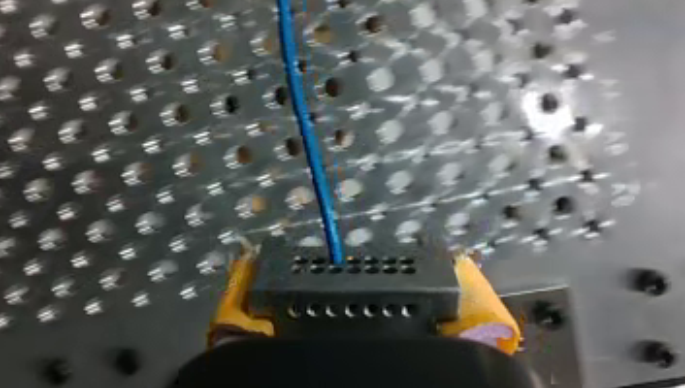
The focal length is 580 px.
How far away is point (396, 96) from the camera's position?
0.722ft

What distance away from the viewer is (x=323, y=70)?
0.720 feet

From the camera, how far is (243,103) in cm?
22.2

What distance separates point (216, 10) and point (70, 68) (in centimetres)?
6.0

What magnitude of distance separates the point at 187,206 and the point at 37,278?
0.068 m

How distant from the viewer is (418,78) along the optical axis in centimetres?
21.9

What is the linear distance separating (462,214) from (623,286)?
7.0 centimetres

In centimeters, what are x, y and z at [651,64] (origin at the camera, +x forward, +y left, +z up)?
(21.7, -11.4, 4.8)

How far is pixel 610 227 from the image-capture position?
22.6 cm

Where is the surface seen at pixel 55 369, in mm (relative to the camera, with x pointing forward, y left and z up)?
(241, 118, -72)

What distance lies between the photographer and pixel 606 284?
0.754ft

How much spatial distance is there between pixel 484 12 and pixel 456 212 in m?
0.075

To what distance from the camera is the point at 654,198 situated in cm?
22.4

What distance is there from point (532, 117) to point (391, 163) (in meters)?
0.056

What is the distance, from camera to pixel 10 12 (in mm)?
219

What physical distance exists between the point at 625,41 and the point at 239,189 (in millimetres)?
154

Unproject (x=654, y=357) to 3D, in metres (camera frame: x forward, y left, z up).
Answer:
(0.233, -0.125, -0.065)

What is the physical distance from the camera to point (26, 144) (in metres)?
0.227
